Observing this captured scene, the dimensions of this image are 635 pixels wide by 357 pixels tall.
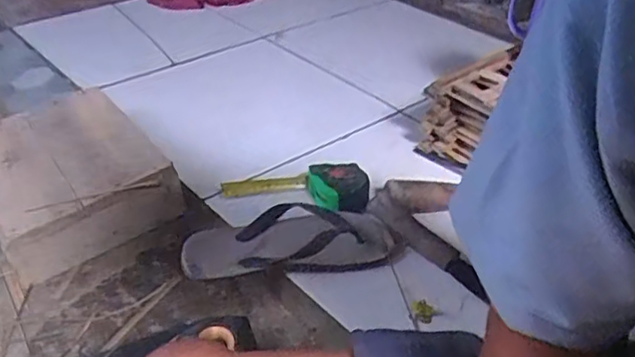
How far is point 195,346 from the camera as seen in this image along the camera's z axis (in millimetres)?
457

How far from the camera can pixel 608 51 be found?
223 mm

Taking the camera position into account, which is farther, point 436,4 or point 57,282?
point 436,4

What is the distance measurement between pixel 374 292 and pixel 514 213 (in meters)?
0.403

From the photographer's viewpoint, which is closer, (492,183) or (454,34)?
(492,183)

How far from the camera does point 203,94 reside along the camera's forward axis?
1087 mm

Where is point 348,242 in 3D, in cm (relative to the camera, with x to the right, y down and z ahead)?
(3.7, 7.7, 72.0)

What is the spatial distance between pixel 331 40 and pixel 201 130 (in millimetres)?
387

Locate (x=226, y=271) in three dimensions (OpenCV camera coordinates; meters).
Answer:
(-0.107, 0.110, 0.706)

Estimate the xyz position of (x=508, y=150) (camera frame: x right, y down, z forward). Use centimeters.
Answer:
(10.0, -1.4, 31.7)

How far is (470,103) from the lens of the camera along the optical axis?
873 mm

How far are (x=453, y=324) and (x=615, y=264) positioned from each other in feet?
1.324

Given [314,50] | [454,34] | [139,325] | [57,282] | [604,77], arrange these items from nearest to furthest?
[604,77] < [139,325] < [57,282] < [314,50] < [454,34]

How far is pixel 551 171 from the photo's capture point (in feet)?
0.920

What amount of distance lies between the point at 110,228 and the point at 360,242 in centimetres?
32.0

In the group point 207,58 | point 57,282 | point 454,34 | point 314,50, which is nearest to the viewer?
point 57,282

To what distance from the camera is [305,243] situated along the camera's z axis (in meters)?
0.698

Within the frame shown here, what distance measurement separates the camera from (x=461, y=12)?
1.434 meters

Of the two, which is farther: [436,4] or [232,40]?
[436,4]

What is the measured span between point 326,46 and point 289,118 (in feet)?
0.583

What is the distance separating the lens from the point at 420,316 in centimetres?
67.2

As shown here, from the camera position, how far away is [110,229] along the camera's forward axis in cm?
76.4

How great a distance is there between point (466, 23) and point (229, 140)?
669mm
